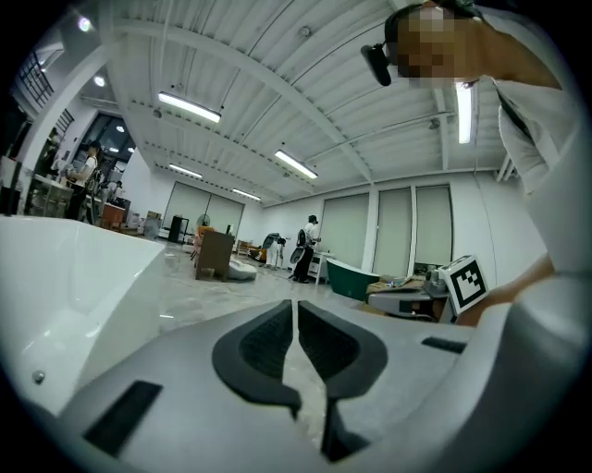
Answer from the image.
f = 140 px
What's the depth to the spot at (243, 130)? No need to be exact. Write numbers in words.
two hundred fifty centimetres
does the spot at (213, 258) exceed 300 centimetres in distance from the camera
no
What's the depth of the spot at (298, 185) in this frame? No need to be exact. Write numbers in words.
four hundred thirty-two centimetres
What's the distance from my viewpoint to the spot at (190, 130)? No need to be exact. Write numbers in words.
two hundred twenty-two centimetres
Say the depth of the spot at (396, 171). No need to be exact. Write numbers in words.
two hundred seventy-two centimetres
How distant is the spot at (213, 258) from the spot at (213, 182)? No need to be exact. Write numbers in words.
four hundred thirty-seven centimetres
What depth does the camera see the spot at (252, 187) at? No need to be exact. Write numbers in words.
five hundred thirty-six centimetres
